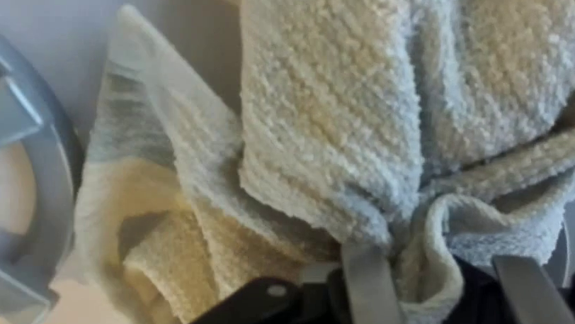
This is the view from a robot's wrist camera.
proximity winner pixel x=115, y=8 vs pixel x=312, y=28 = pixel x=312, y=28
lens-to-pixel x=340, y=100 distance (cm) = 12.4
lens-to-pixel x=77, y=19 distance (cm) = 16.3
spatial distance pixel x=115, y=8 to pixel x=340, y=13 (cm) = 7.7
